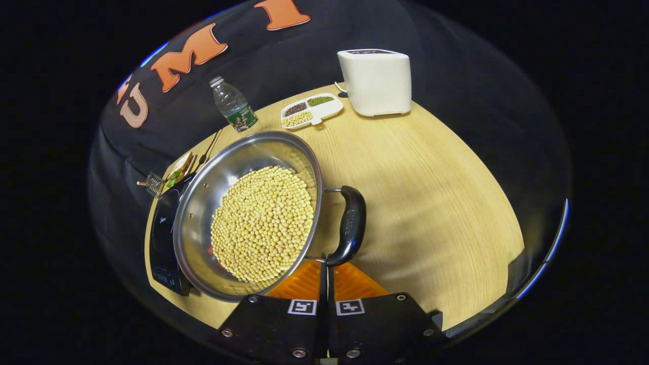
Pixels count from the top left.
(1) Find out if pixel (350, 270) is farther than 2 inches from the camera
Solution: Yes.
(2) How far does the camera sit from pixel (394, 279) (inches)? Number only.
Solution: 5.1
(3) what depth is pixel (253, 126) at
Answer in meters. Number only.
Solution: 0.306
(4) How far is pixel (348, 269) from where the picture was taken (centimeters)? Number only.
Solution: 10.8
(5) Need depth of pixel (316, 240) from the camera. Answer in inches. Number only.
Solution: 7.2
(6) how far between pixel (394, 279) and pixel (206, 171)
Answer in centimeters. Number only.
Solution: 34.5
